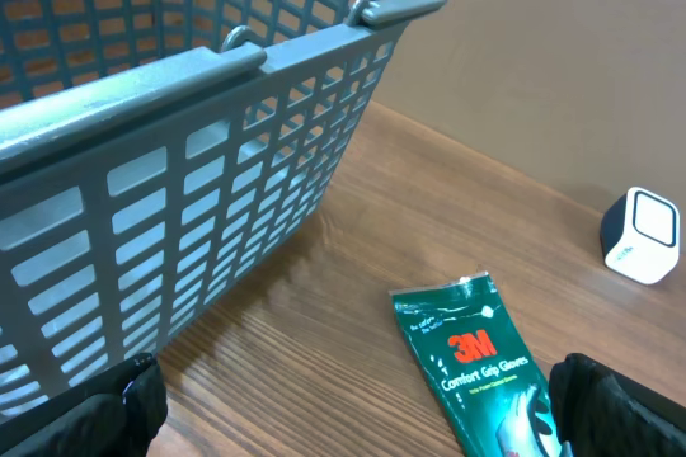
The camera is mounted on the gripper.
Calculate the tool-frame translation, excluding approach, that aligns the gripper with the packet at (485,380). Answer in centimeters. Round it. The alignment correction needed for the packet at (485,380) in the gripper's own frame is 12 cm right and 24 cm down.
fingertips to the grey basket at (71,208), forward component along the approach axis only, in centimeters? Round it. Approx. 7 cm.
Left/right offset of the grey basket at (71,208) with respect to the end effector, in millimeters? 107 mm left or so.
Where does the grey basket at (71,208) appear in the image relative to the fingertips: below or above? The grey basket at (71,208) appears above the fingertips in the image.
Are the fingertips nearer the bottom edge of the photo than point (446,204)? Yes.
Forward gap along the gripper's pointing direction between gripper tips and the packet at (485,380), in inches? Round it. Approx. 9 in.
